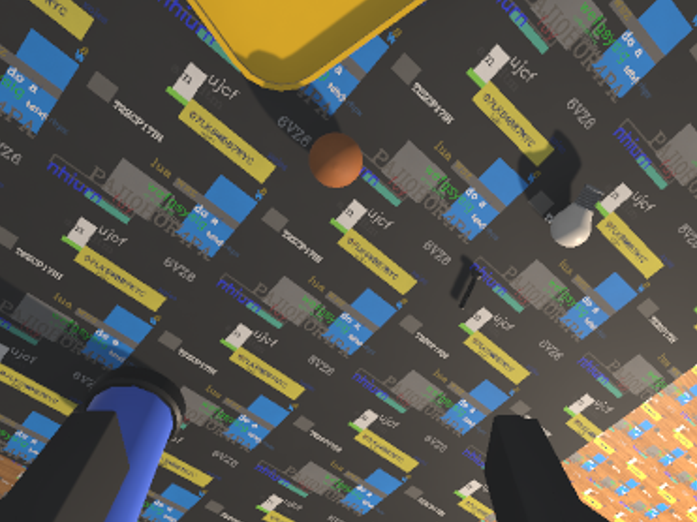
Could you estimate how far the bolt near [468, 291] is from the camera?
Options: 46.6 cm | 92.1 cm | 23.6 cm | 182.0 cm
46.6 cm
In this photo, does point [637, 17] lie less than 68 cm from the point the shot was taken from?
Options: No | Yes
Yes
I need the actual distance from the bulb near [575, 218] to the bolt near [468, 291], not the on-screen one.
Options: 10.7 cm | 6.3 cm
10.7 cm
distance the ball near [335, 160] and point [237, 280]
Options: 7.3 cm | 14.9 cm | 30.7 cm
14.9 cm
Tell me: the ball near [335, 160] or point [201, 445], which is nearer the camera?
Options: the ball near [335, 160] | point [201, 445]
the ball near [335, 160]
Which is nearer to us in this shot, point [446, 436] or the bulb near [575, 218]?
Options: the bulb near [575, 218] | point [446, 436]
the bulb near [575, 218]
